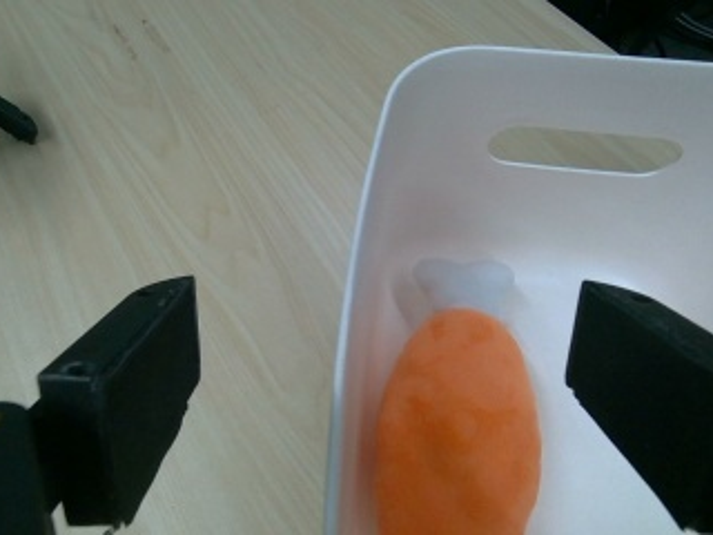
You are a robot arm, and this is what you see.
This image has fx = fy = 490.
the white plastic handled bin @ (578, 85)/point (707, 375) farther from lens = white plastic handled bin @ (578, 85)
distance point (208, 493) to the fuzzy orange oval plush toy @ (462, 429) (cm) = 13.2
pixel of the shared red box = Not in this picture
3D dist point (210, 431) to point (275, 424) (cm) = 3.5
